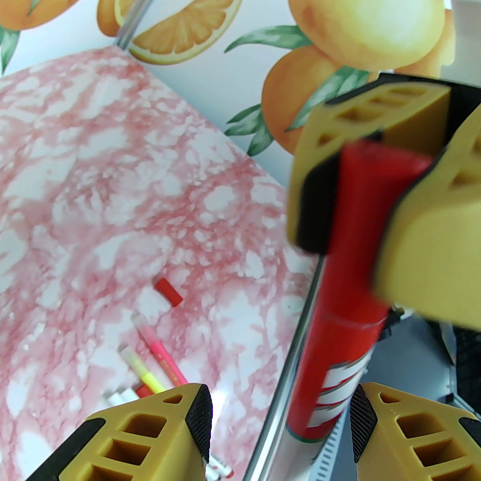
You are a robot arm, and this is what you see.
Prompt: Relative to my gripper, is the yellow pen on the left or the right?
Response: left

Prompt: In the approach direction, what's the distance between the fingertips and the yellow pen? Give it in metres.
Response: about 0.153 m

